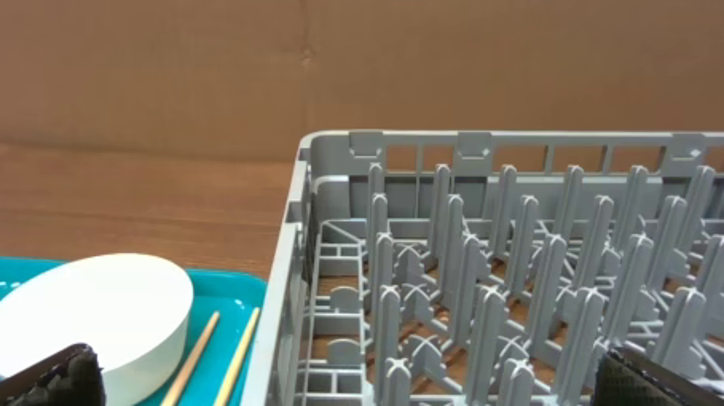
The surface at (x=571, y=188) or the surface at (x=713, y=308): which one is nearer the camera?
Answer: surface at (x=713, y=308)
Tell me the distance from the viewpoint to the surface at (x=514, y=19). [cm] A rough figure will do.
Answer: 54
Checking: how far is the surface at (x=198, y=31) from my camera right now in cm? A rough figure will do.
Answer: 59
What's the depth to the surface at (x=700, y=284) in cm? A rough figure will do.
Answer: 34
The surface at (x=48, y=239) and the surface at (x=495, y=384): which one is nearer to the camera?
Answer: surface at (x=495, y=384)
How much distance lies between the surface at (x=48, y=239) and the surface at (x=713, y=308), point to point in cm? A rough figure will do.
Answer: 54
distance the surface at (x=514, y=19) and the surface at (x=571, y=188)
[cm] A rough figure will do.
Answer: 22
